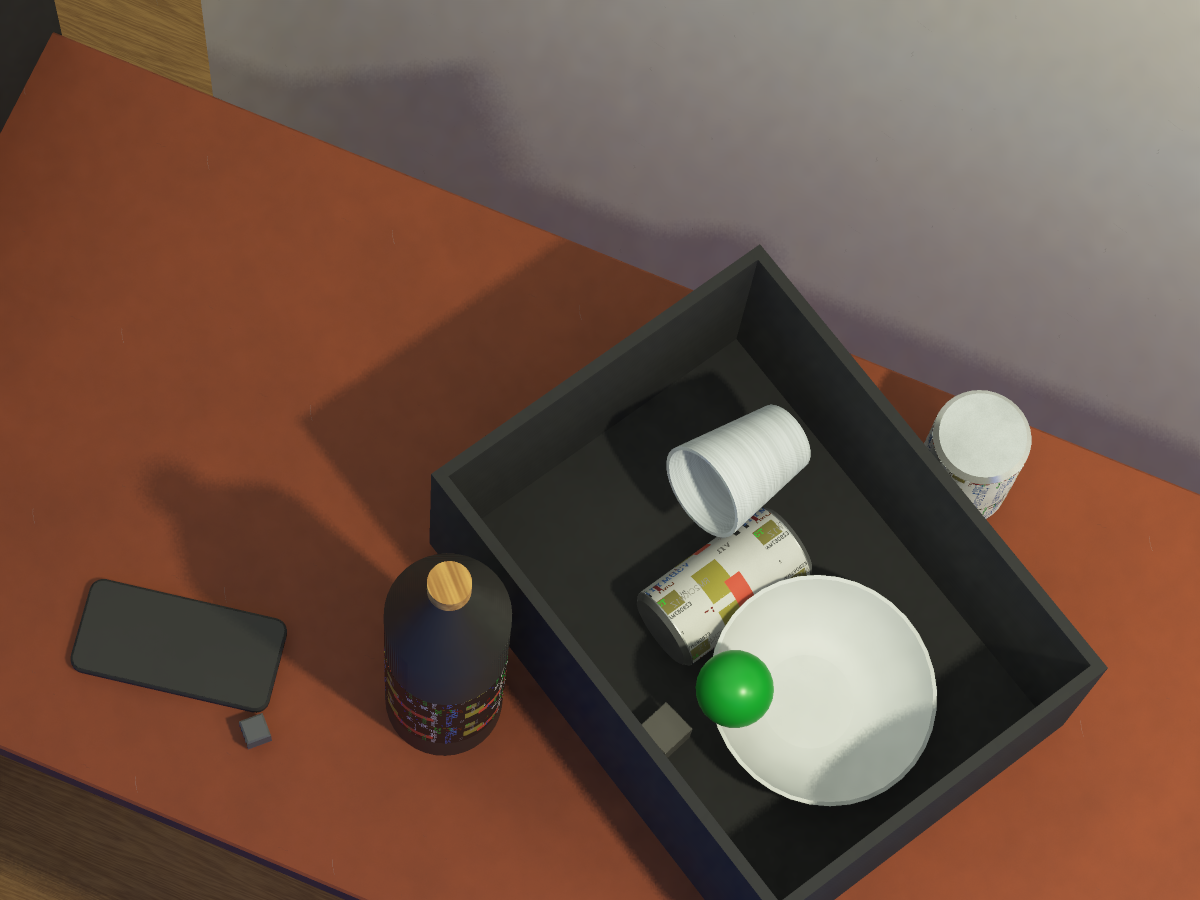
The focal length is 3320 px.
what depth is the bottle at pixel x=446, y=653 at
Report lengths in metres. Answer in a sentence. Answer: The bottle at pixel x=446, y=653 appears at a camera distance of 2.24 meters.
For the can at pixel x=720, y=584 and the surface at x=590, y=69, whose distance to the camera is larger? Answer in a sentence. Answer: Between the can at pixel x=720, y=584 and the surface at x=590, y=69, the object deeper in the scene is the surface at x=590, y=69.
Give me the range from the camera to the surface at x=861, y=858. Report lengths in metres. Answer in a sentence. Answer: By my estimate, the surface at x=861, y=858 is 2.32 meters from the camera.
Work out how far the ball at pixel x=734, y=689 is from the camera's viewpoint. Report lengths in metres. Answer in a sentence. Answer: The estimated depth of the ball at pixel x=734, y=689 from the camera is 2.38 meters.
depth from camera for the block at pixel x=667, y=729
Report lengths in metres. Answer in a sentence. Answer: Along the camera's viewing axis, the block at pixel x=667, y=729 is 2.46 meters out.
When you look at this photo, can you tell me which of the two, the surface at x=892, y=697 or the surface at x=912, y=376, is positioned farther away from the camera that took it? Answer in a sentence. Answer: Between the surface at x=912, y=376 and the surface at x=892, y=697, the one that lies farther from the camera is the surface at x=912, y=376.
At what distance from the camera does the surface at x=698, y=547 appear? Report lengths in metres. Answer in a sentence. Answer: The distance between the camera and the surface at x=698, y=547 comes out to 2.54 meters.
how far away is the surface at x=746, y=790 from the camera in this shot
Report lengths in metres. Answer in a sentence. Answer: The camera is separated from the surface at x=746, y=790 by 2.48 meters.
